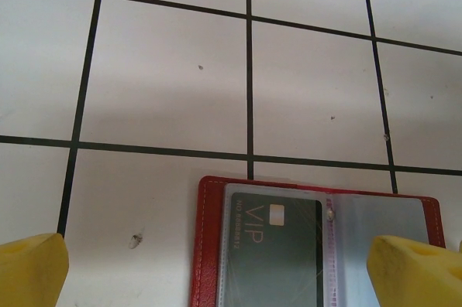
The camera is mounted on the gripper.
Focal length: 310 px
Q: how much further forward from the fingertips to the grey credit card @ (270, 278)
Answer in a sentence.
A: The grey credit card @ (270, 278) lies ahead of the gripper tips, along the gripper axis, by 0.041 m.
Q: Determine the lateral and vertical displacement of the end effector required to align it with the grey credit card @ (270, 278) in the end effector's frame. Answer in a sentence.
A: The in-plane displacement from the gripper axis to the grey credit card @ (270, 278) amounts to 0.028 m right and 0.063 m down.
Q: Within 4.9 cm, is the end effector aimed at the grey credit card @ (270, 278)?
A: No.
